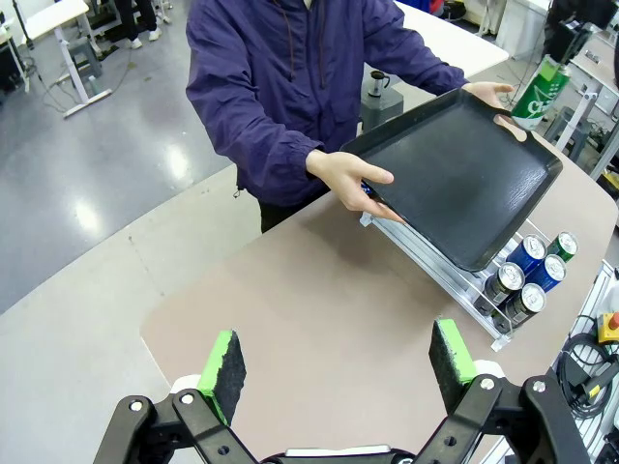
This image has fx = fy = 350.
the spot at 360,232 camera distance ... 70.2 cm
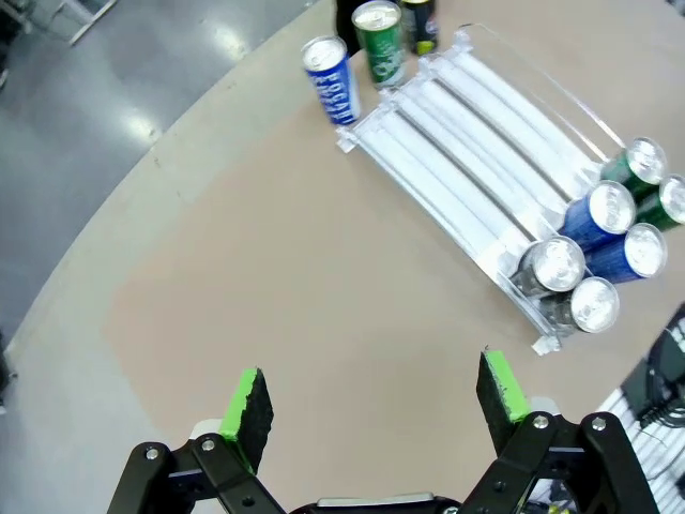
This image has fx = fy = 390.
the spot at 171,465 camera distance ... 9.3 cm
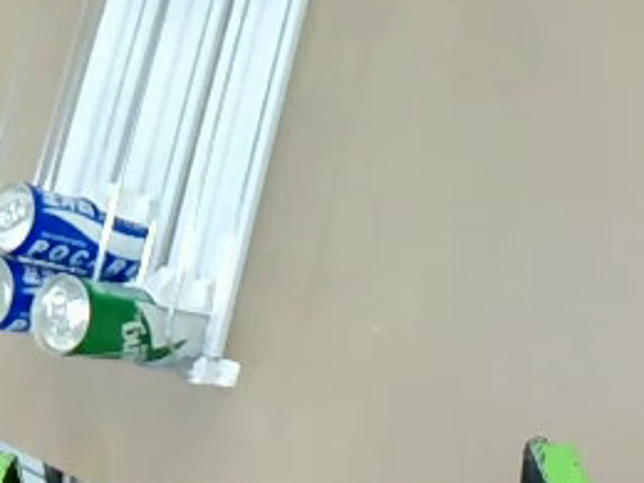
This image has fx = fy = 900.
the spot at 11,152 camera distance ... 82.0 cm
